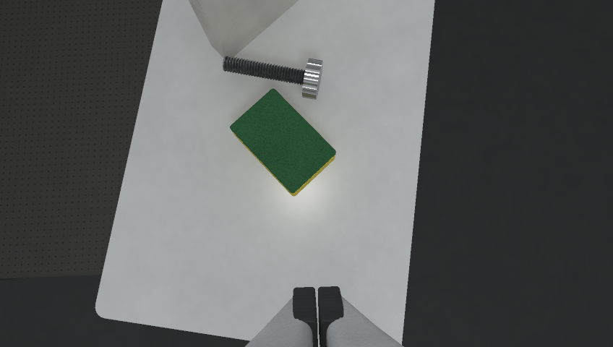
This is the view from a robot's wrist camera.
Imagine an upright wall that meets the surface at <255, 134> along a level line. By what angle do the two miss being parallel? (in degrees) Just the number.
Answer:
90
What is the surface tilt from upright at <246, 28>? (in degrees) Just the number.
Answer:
0
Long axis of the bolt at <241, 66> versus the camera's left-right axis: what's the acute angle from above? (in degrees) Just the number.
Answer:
11
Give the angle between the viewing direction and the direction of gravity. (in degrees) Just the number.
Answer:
11
